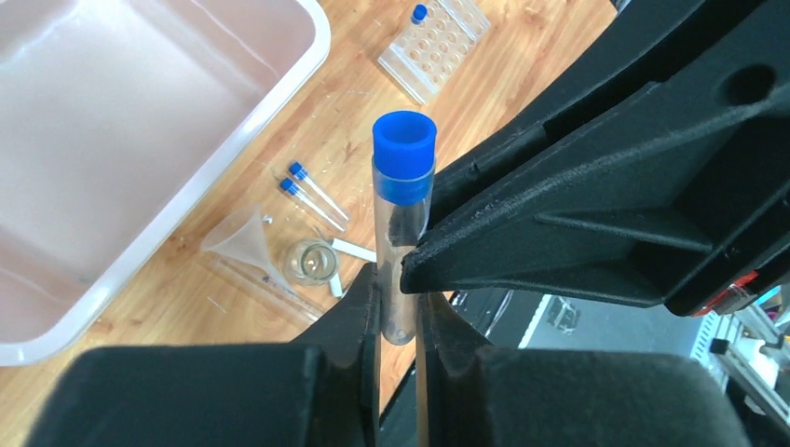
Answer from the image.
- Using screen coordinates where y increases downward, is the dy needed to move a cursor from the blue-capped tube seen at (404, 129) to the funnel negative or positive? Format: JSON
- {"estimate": "positive"}
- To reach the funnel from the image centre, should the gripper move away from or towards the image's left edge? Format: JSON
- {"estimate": "towards"}
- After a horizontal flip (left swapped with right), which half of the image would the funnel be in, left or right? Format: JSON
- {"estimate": "right"}
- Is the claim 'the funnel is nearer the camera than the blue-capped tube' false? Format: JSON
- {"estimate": "yes"}
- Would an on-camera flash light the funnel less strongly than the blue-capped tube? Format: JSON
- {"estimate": "yes"}
